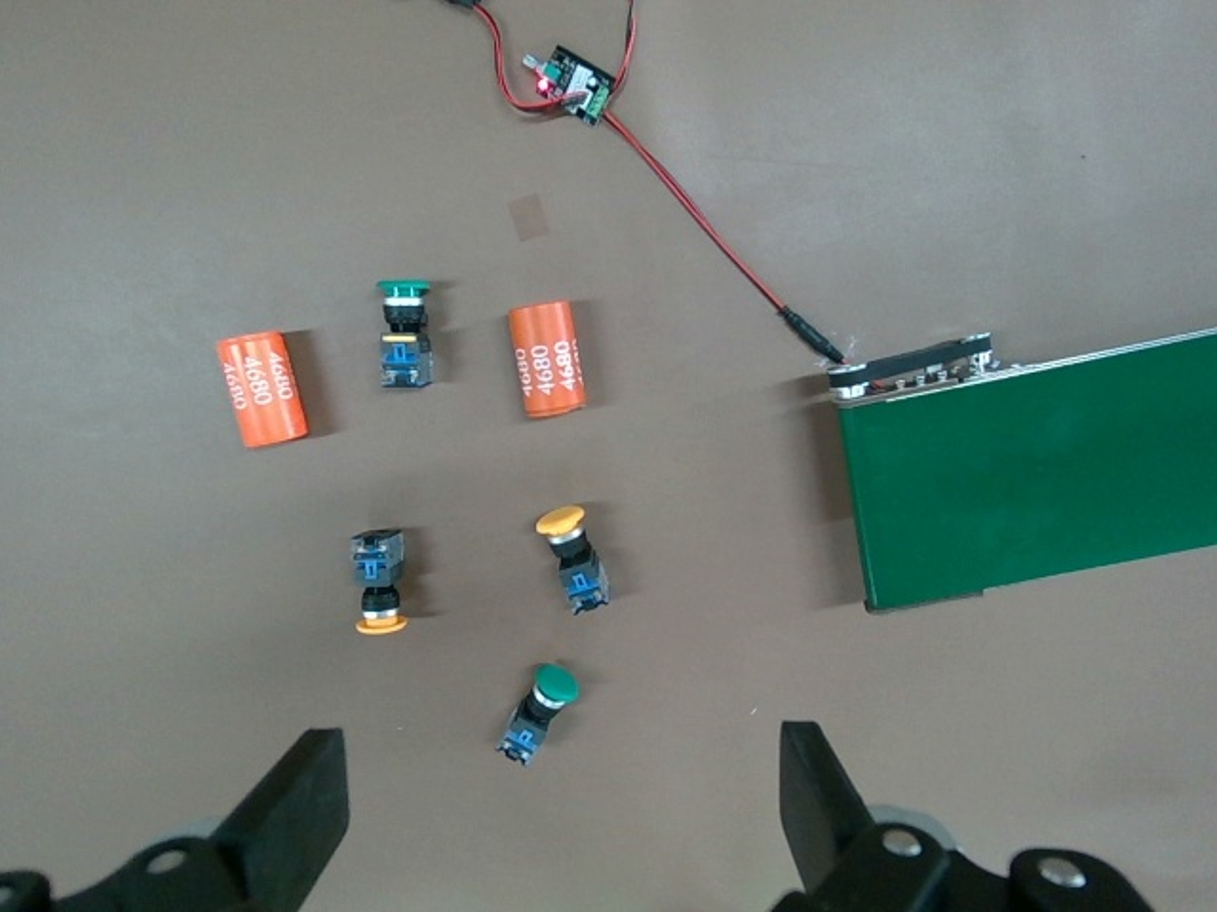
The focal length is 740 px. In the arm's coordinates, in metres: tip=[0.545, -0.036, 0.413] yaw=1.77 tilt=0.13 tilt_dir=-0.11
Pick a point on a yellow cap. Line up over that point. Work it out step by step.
Yellow cap: at (560, 521)
Spot straight below the gripper: (621, 430)
Error right in the picture ≈ -0.047 m
Error up in the picture ≈ -0.063 m
Picture right, in the arm's axes = (cos(yaw), sin(yaw)) = (cos(1.77), sin(1.77)) = (-0.198, 0.980)
Picture up, in the arm's axes = (-sin(yaw), cos(yaw)) = (-0.980, -0.198)
Move = error right · picture right + error up · picture up = -0.047 · (-0.198, 0.980) + (-0.063) · (-0.980, -0.198) = (0.071, -0.034) m
Goal = tip + move = (0.545, -0.036) + (0.071, -0.034) = (0.616, -0.070) m
Length of the move = √(0.071² + (-0.034)²) = 0.079 m
Lined up already (within 0.02 m)? 0.079 ≥ 0.02, so no
